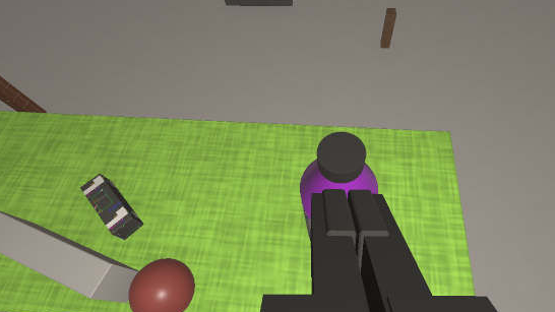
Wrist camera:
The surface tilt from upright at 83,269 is 90°.
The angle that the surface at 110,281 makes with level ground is 90°.
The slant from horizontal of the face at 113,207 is 0°.
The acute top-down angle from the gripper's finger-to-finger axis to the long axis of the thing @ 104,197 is 44°.
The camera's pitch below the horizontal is 59°.
